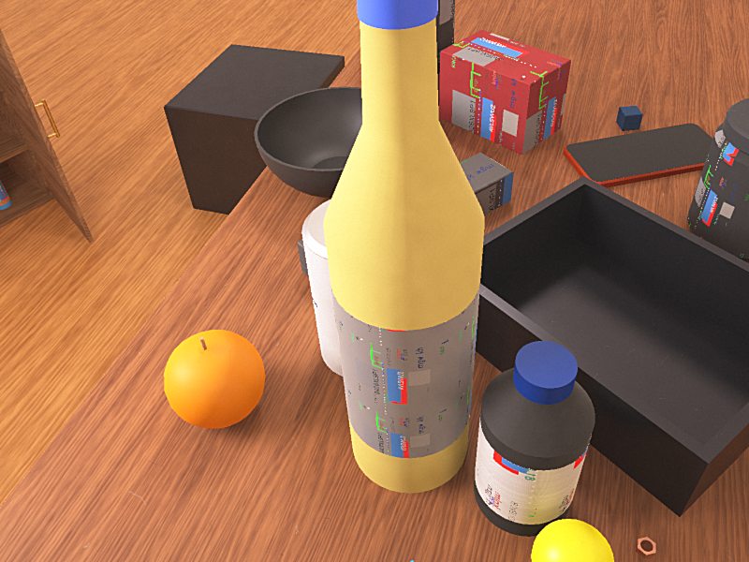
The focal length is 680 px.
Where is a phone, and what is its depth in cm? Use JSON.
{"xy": [640, 155], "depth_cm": 65.8}
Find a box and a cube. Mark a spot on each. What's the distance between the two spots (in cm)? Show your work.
Box: pixel (503, 90), depth ≈ 65.7 cm
Cube: pixel (629, 118), depth ≈ 69.6 cm
Gap in the image plane ≈ 13.9 cm
Depth gap = 69.6 − 65.7 = 3.9 cm
Distance = √(gap in the image plane² + depth gap²) = √(13.9² + 3.9²) = 14.4 cm
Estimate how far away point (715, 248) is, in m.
0.48
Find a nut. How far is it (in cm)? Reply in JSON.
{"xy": [647, 542], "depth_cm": 38.7}
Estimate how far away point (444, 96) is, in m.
0.72
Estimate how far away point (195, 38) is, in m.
3.19
